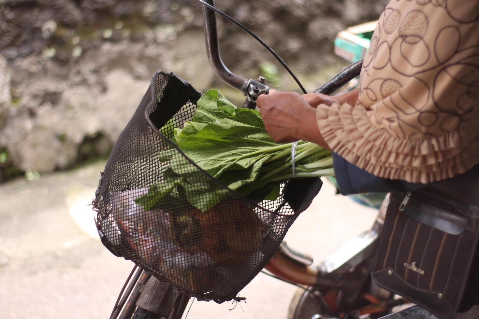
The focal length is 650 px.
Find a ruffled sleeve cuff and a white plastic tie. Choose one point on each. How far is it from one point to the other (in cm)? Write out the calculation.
Ruffled sleeve cuff: at (388, 147), depth ≈ 86.1 cm
White plastic tie: at (293, 158), depth ≈ 100.7 cm
Offset across the image ≈ 11.4 cm
Depth offset = 100.7 - 86.1 = 14.6 cm
Straight-line distance = √(offset across the image² + depth offset²) = √(11.4² + 14.6²) = 18.5 cm
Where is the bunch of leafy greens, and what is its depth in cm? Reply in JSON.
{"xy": [230, 159], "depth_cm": 98.9}
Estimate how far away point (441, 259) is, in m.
0.961
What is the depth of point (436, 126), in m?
0.843
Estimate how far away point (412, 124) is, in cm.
84.3
